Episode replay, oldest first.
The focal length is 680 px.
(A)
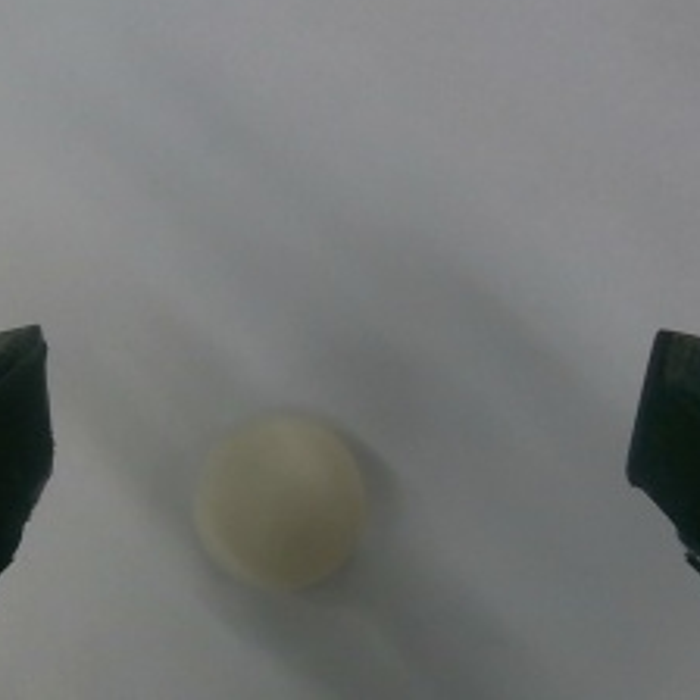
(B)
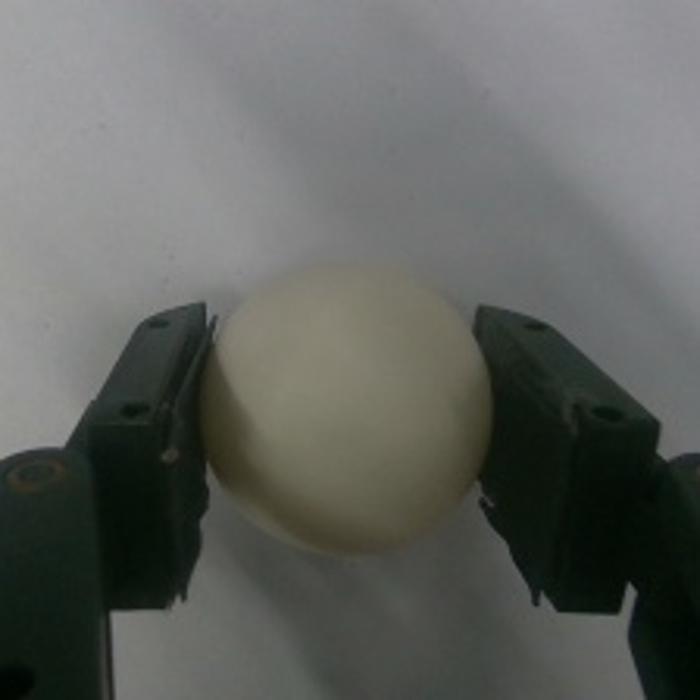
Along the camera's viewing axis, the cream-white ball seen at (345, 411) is 7.9cm out.
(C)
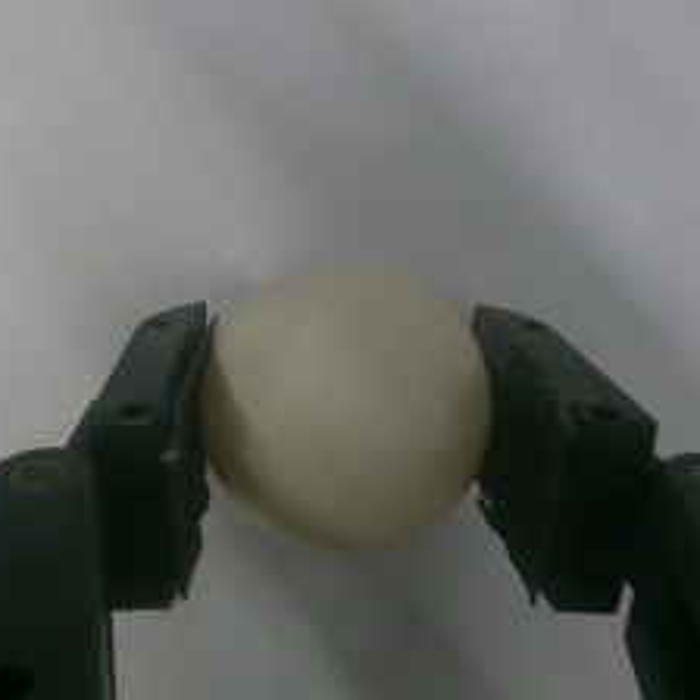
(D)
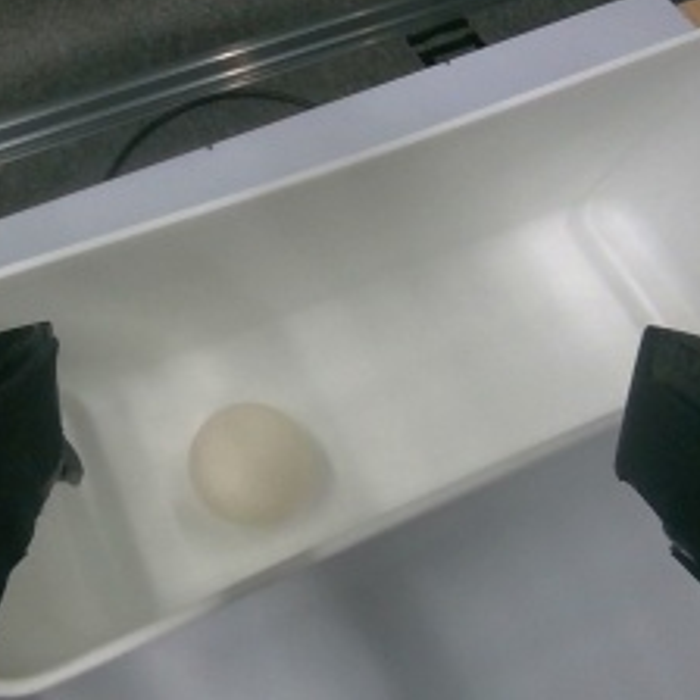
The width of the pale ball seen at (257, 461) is 5.1cm.
